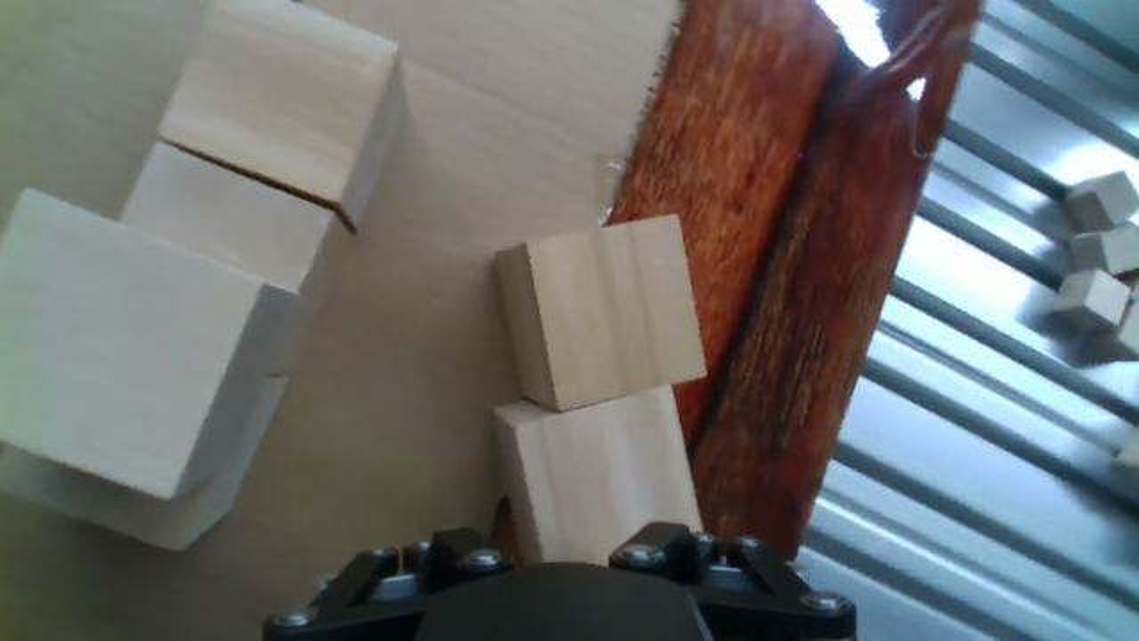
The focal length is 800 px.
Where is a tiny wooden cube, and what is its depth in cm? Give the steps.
Pixel: (595, 283)
Opposite edges: (585, 234), (618, 396)
Size in pixels = √((618 - 585)² + (396 - 234)²) = 165 px
Actual size ≈ 5.8 cm
Depth = focal length · actual size / size in pixels = 800 · 5.8 / 165 = 28.1 cm
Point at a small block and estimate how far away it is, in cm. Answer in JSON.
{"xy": [598, 474], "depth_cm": 28.1}
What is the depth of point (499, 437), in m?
0.320
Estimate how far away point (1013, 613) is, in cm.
37.2
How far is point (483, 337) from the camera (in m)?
0.333
